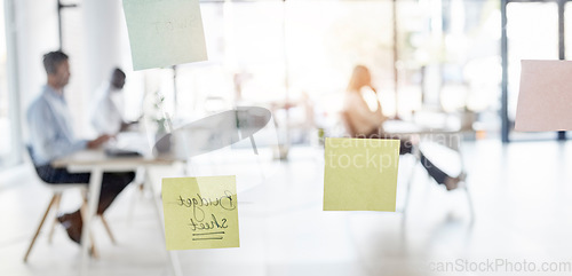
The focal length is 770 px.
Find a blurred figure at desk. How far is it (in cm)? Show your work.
Position in the image: (64, 141)
Opposite edges: (44, 56), (78, 242)
Span in the image = √((78 - 44)² + (242 - 56)²) = 189 px
Physical span ≈ 121.6 cm
Depth = focal length · physical span / span in the image = 770 · 121.6 / 189 = 495.4 cm
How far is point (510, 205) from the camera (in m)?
3.827
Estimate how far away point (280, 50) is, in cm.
400.1
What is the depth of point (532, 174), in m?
3.662
